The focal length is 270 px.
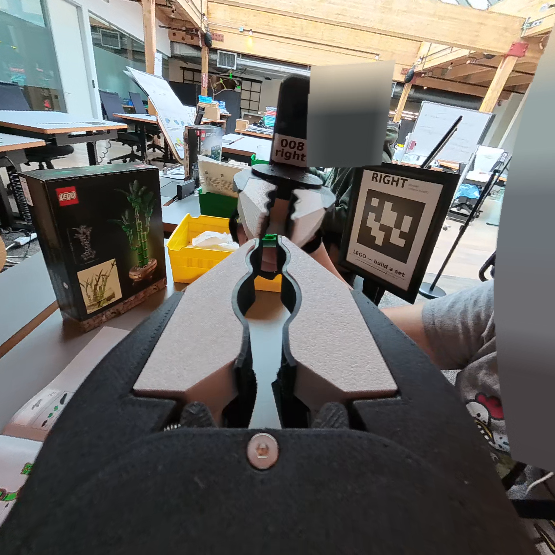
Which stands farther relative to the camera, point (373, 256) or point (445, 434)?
point (373, 256)

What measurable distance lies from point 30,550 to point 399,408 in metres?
0.069

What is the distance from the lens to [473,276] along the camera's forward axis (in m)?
2.717

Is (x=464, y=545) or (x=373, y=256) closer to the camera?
(x=464, y=545)

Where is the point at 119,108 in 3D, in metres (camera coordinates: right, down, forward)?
(-2.429, -2.602, 3.917)

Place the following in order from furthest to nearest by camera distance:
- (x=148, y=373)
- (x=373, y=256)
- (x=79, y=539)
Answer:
(x=373, y=256) → (x=148, y=373) → (x=79, y=539)

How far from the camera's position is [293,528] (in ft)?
0.143

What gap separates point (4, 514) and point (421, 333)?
52.3 centimetres

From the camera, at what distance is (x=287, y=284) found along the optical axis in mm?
103

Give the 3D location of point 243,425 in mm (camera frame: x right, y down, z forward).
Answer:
(-49, 201, 379)

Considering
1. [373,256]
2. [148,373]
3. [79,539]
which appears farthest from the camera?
[373,256]

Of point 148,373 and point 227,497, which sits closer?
point 227,497

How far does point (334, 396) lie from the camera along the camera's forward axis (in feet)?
0.216

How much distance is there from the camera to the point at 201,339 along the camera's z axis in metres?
0.078

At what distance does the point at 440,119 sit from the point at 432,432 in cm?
420.9

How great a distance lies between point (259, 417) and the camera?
397 millimetres

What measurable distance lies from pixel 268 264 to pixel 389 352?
0.204m

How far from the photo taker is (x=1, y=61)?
366.6 cm

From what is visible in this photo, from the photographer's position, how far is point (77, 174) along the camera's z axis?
370mm

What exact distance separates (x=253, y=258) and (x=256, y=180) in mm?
141

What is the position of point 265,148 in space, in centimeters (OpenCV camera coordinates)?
(-8.8, -91.7, 184.7)

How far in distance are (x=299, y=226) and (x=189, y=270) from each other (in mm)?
490

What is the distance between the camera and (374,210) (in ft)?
2.260
